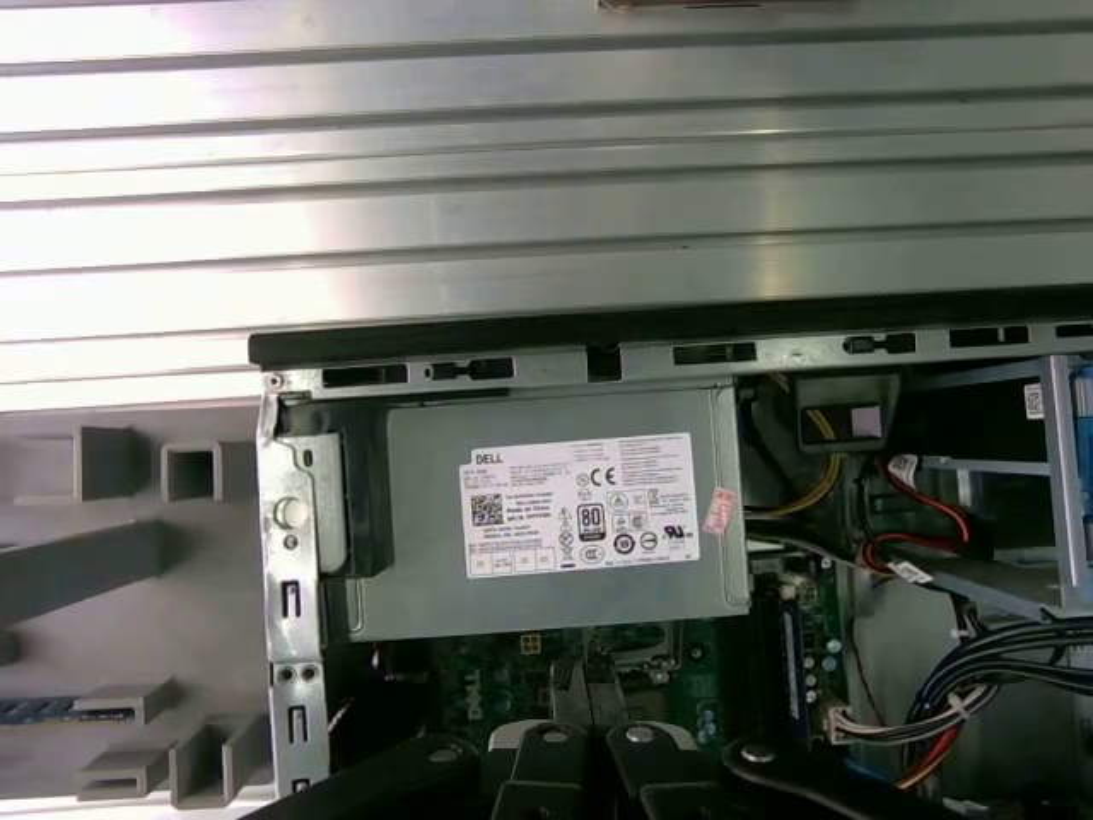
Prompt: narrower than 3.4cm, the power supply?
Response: No.

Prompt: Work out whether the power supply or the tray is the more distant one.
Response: The tray.

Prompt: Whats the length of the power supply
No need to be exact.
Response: Roughly 11cm.

